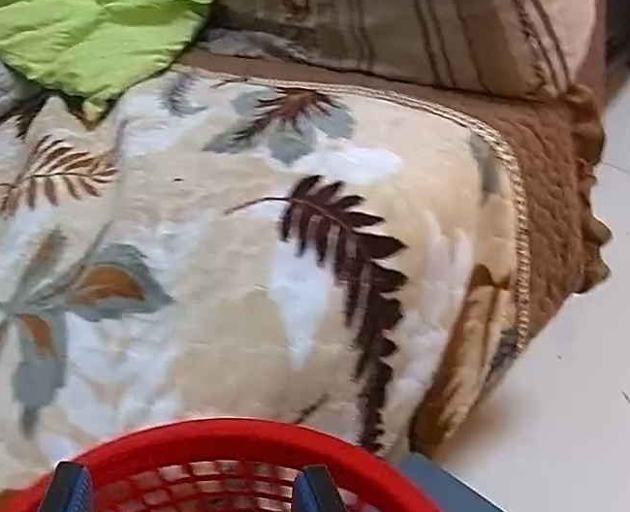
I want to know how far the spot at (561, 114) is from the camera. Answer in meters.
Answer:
0.454 meters
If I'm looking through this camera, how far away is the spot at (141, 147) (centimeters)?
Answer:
46.2 centimeters
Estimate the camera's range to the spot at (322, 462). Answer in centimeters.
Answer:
21.6 centimeters
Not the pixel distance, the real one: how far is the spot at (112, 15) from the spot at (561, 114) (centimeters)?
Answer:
50.7 centimeters
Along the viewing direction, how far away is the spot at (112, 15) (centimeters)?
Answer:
64.5 centimeters
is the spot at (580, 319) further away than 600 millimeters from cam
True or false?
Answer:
true
